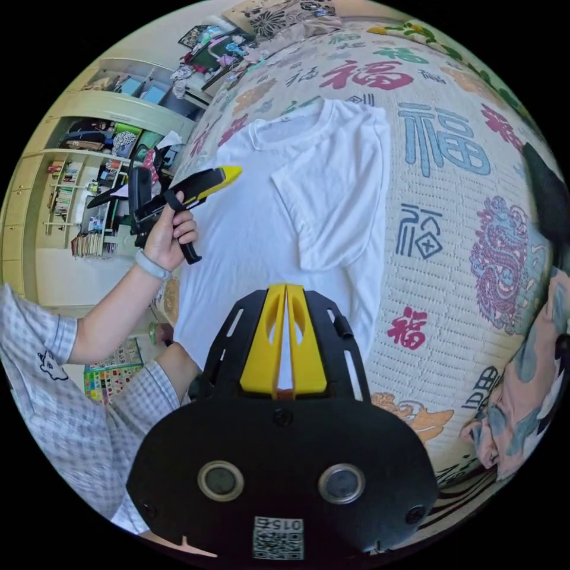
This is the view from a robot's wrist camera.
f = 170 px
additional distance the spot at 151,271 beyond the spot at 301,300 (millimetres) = 108
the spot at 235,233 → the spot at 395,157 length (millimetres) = 270
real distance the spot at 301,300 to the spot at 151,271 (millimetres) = 248
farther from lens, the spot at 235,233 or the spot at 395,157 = spot at 235,233
